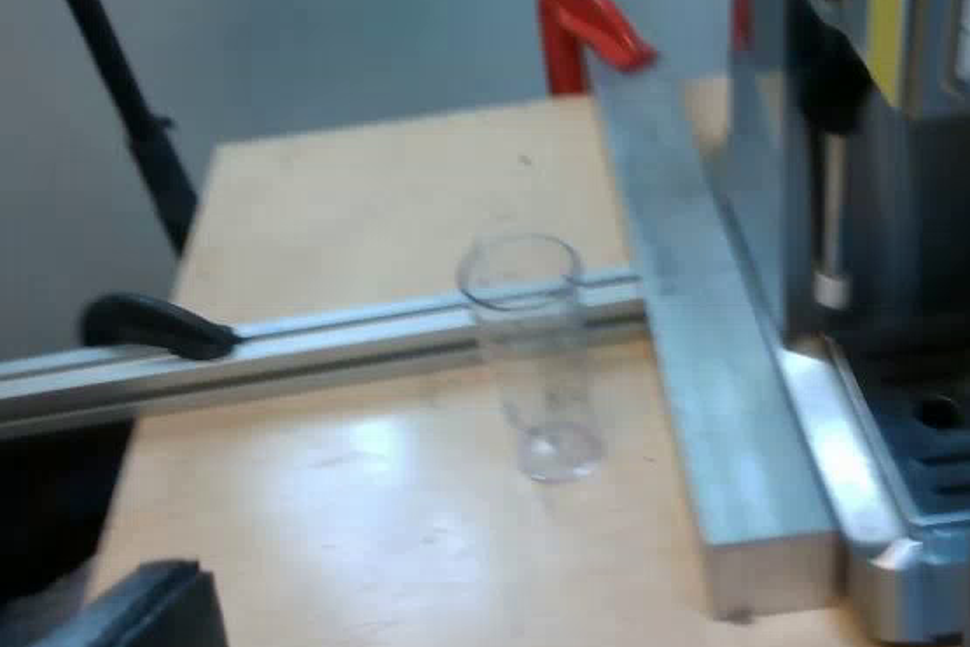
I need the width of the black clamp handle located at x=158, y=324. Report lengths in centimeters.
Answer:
2.5 cm
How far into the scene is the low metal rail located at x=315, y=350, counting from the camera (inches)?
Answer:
22.2 in
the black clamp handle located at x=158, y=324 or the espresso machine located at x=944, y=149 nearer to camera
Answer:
The espresso machine
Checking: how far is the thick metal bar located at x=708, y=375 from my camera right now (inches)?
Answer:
19.0 in
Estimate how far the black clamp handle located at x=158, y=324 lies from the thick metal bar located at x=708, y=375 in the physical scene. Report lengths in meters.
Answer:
0.294 m
